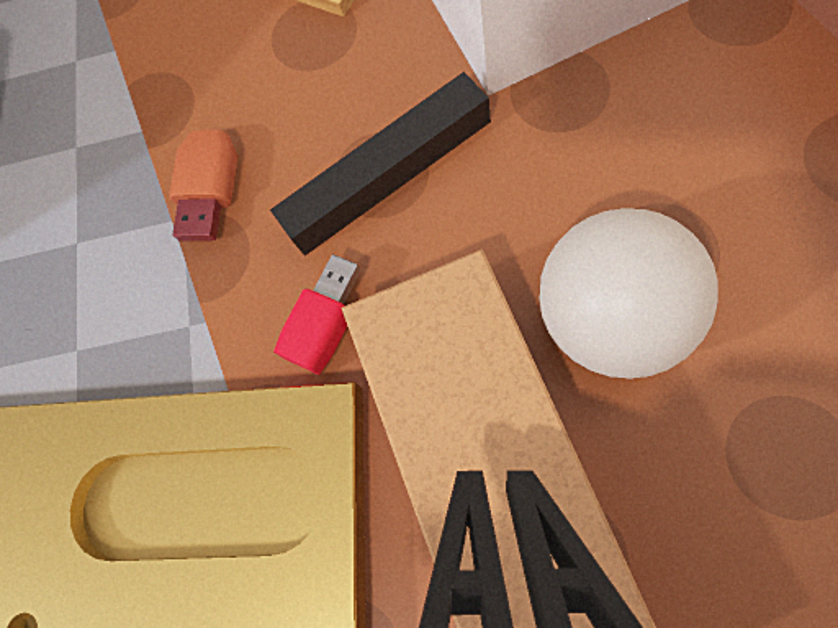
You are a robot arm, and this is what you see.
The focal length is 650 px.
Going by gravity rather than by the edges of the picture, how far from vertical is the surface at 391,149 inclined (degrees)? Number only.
90
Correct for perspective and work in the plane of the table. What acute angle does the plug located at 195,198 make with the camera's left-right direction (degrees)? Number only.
87
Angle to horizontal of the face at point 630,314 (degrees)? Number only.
34
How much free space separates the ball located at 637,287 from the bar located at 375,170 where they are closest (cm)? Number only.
5
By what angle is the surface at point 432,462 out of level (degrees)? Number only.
0
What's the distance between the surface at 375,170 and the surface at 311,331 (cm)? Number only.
5
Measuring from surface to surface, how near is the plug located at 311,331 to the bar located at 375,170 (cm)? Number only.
1
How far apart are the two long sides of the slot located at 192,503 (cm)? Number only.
3
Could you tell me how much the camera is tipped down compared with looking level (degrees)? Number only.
71
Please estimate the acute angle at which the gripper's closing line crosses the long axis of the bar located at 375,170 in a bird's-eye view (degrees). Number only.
35
